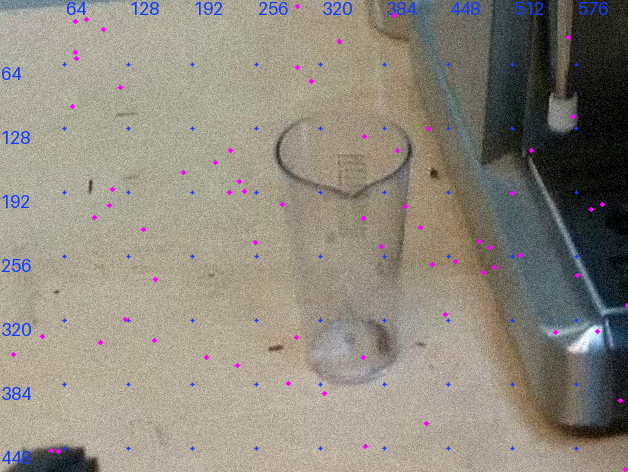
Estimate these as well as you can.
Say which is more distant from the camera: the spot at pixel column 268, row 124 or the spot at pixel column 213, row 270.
The spot at pixel column 268, row 124 is more distant.
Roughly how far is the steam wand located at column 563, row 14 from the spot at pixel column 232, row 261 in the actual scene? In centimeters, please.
Estimated: 19.6 cm.
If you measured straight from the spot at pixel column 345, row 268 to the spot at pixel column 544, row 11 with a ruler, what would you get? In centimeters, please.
Approximately 14.3 cm.
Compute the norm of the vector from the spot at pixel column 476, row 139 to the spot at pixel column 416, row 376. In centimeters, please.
About 11.8 cm.
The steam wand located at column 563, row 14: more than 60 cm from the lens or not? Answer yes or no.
No
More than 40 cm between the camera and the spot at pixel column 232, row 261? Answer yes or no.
Yes
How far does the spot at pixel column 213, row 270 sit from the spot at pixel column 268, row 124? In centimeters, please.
Somewhere around 12.6 cm.
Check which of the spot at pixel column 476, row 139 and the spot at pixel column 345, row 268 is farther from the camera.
Looks like the spot at pixel column 476, row 139.
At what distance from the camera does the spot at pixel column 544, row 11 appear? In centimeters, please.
44.0 cm or so.
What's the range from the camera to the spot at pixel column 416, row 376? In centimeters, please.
The camera is 45.0 cm from the spot at pixel column 416, row 376.
